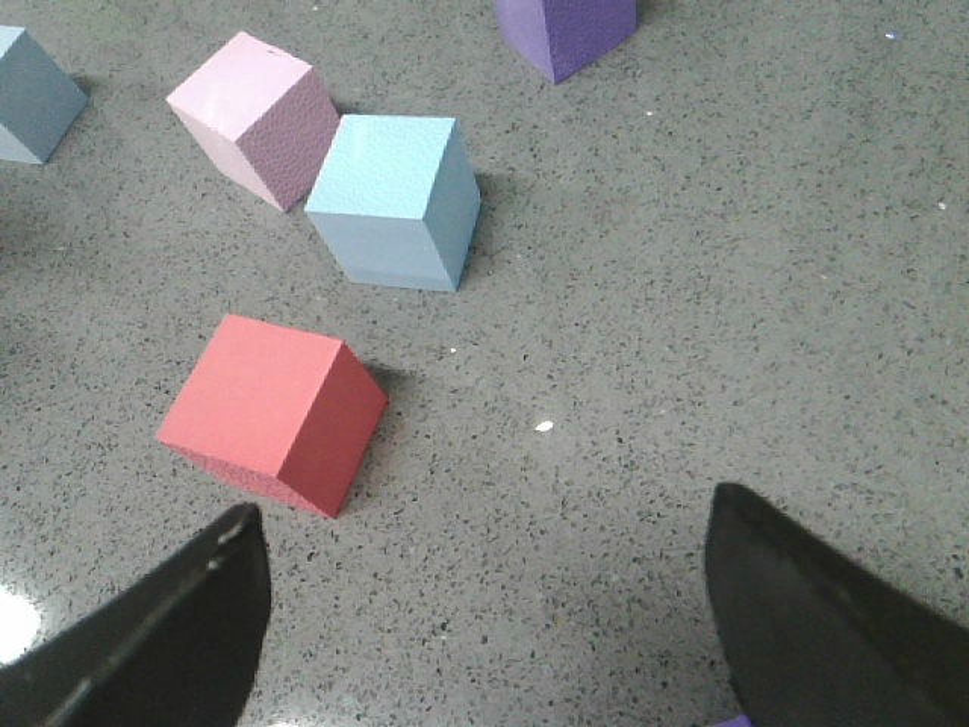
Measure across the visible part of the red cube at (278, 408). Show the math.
True size ≈ 8.3 cm
Endpoints: (192, 371), (367, 446)
Apparent size = √((367 - 192)² + (446 - 371)²) = 190 px
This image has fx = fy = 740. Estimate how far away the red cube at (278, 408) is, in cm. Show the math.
Depth = focal length × true size / apparent size = 740 × 8.3 / 190 = 32.3 cm
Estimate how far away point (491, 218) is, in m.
0.400
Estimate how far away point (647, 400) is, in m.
0.334
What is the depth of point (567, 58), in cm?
42.8
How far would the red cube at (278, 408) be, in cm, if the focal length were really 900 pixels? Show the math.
Depth = focal length × true size / apparent size = 900 × 8.3 / 190 = 39.3 cm
